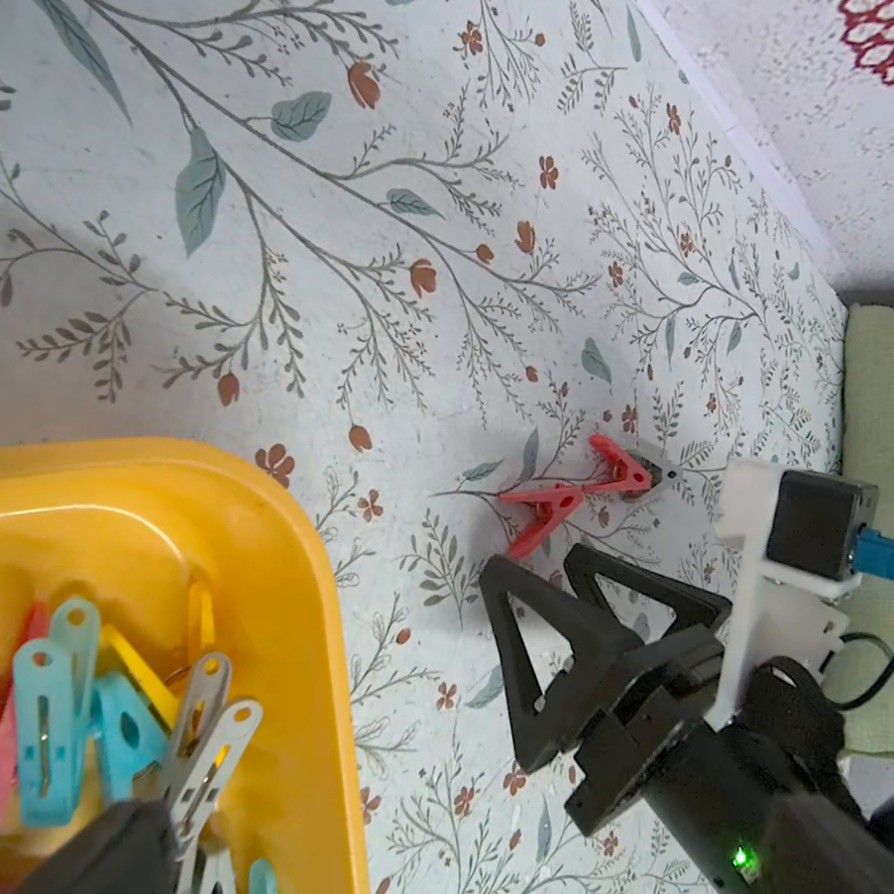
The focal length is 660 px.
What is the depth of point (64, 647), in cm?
18.3
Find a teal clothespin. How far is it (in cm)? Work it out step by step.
Location: (131, 738)
Edges: (115, 673), (138, 773)
Apparent size = √((138 - 115)² + (773 - 673)²) = 103 px
Real size ≈ 3.0 cm
Depth = focal length · real size / apparent size = 660 · 3.0 / 103 = 19.2 cm
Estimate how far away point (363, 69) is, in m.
0.27
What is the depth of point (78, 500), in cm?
19.4
